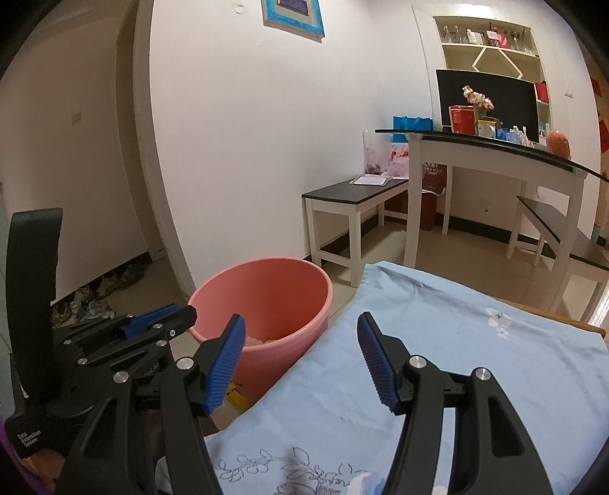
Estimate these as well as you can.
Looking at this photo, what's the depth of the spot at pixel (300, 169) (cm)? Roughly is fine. 109 centimetres
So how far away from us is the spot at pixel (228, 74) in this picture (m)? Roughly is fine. 0.65 metres
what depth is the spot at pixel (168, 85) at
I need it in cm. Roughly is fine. 52 centimetres
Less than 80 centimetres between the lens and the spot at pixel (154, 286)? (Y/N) N
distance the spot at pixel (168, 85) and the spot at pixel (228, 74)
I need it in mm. 244 millimetres
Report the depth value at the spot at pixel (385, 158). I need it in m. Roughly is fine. 1.55 metres
